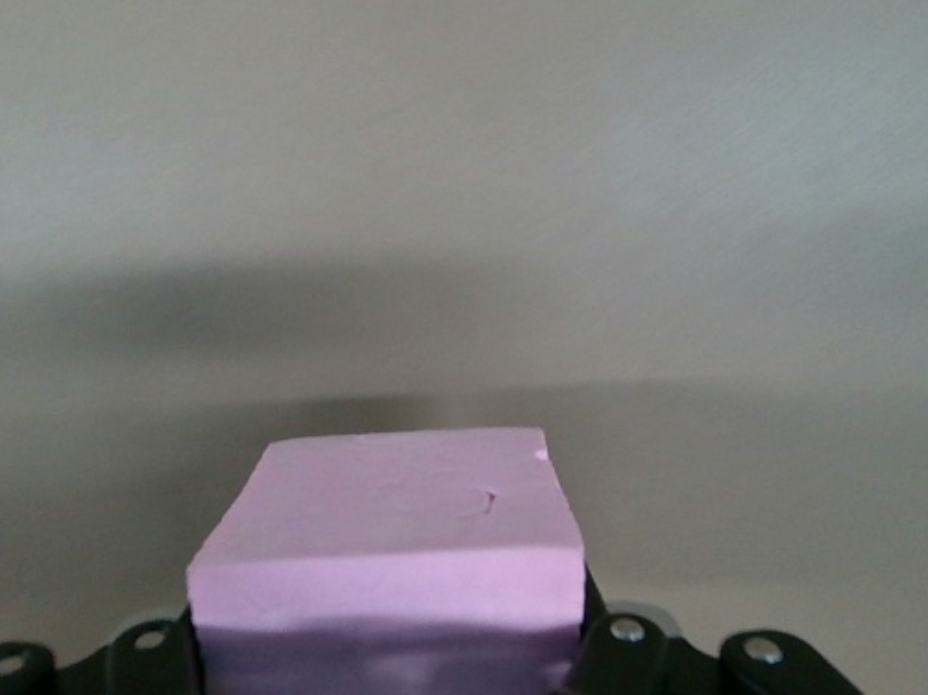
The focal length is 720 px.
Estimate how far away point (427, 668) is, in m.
0.124
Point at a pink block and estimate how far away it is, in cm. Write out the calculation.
Location: (387, 583)
Edges: (189, 582), (583, 582)
Size in pixels = 583 - 189 = 394 px
Physical size ~ 6.7 cm
Distance from the camera = focal length * physical size / size in pixels = 720 * 6.7 / 394 = 12.2 cm
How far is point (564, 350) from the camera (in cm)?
23.7
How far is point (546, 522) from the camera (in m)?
0.131
